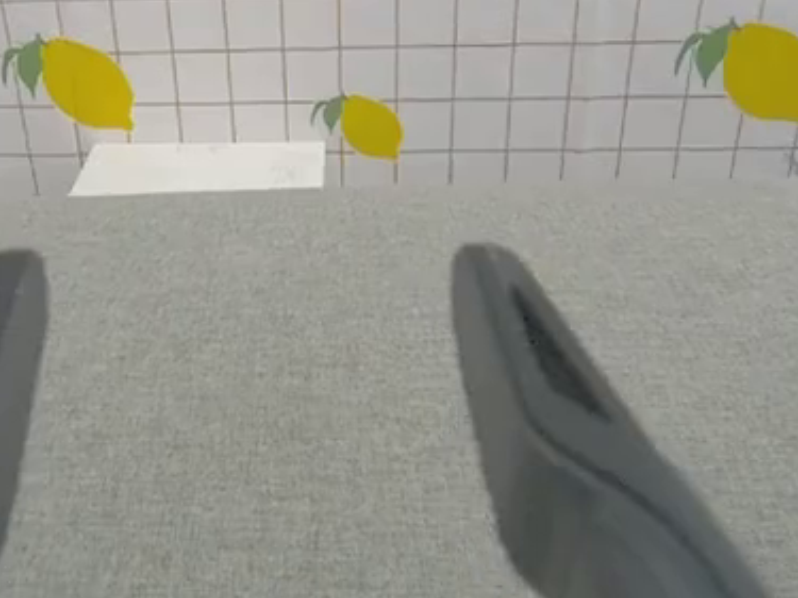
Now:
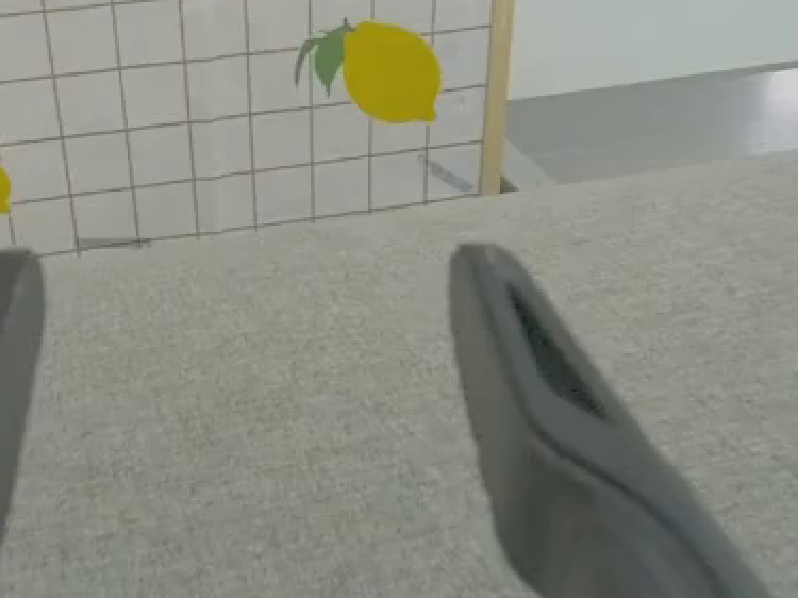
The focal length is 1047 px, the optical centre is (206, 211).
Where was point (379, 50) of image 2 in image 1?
[761, 50]
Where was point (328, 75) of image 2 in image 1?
[707, 68]
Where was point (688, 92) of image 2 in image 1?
out of view
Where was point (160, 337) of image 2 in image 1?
[622, 224]
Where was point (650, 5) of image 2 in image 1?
out of view
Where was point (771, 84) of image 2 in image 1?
out of view
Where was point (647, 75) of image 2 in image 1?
out of view
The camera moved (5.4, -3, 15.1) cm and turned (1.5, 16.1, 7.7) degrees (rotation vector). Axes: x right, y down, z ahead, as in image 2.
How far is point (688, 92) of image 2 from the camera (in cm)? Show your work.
Match in image 1: out of view, so can't triangulate
Depth by eye ~ 114.4 cm
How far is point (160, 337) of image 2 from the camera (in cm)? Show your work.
Match in image 1: (622, 224)
Lens distortion: small
Without the rotation = (622, 224) rotated by (-1.5, -16.1, -7.7) degrees = (309, 217)
Disparity in x = 309 - 160 = 149 px
Pixels from centre = 309 - 206 = 103 px
Depth = (focal length * move right - pixels from centre * move ahead) / disparity = (1047 * 5.4 - 103 * 15.1) / 149 = (5653.8 - 1555.3) / 149 = 4098.5 / 149 = 27.5 cm
